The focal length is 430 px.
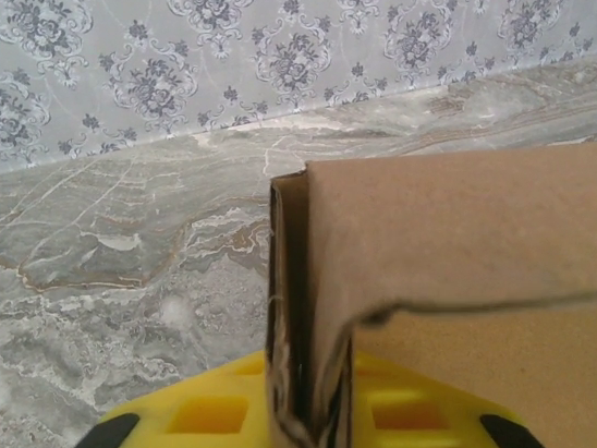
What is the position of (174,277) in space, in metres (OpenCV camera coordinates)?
(-0.073, 0.031, 0.253)

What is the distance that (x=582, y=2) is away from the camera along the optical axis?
39.6cm

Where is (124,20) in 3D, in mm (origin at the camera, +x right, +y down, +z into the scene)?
(-124, -145, 299)

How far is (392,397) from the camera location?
7.0cm

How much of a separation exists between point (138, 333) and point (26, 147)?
21.4 cm

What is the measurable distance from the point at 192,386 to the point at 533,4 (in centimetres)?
45.1

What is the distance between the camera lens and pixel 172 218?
0.939ft

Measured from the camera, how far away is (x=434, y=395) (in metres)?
0.069

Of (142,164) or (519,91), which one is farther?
(519,91)

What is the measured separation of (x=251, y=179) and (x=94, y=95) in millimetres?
144

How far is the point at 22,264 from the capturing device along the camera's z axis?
266mm

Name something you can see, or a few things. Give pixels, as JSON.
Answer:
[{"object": "box", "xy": [472, 233]}]

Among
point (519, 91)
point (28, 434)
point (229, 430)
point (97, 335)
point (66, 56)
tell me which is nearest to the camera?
point (229, 430)

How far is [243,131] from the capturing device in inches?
13.79

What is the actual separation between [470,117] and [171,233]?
0.253 metres

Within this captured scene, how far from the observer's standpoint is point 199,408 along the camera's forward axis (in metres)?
0.071

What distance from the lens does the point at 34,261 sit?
26.8 centimetres

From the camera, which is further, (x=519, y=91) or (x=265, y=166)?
(x=519, y=91)
